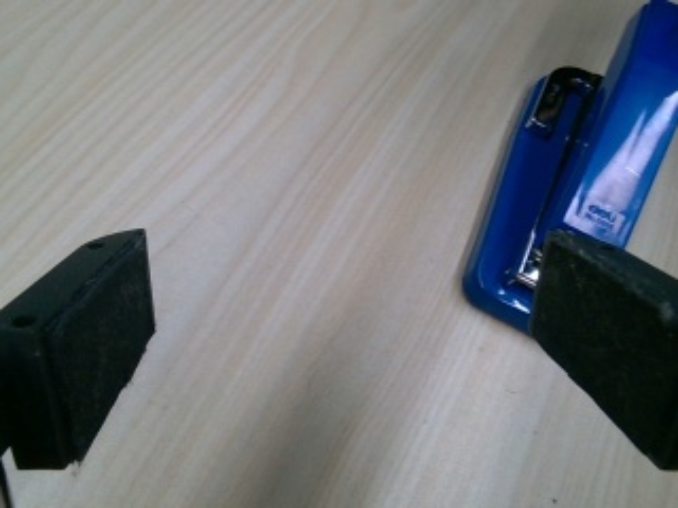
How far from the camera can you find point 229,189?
7.23 inches

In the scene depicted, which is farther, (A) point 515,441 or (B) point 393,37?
(B) point 393,37

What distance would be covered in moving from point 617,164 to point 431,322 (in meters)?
0.086

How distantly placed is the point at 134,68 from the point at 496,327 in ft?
0.625

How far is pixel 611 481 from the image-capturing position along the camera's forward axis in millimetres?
156

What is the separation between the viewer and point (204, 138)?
19.2 centimetres

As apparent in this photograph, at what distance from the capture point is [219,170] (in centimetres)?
18.7

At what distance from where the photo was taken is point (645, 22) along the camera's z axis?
0.181m

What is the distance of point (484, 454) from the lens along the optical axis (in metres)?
0.154

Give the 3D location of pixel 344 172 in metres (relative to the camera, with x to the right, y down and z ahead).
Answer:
(0.002, -0.034, 0.195)

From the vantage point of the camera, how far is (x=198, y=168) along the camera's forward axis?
18.6 cm

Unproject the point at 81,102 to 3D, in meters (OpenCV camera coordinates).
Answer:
(-0.111, -0.065, 0.191)

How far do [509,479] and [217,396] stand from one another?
3.88 inches

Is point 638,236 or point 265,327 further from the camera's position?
point 638,236

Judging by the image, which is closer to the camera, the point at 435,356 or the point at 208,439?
the point at 208,439

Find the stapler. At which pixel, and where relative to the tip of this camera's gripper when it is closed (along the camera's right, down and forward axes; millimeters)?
[592, 159], offset (85, -35, 54)

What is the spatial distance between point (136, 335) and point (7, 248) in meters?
0.109

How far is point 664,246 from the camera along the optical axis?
20.3 cm
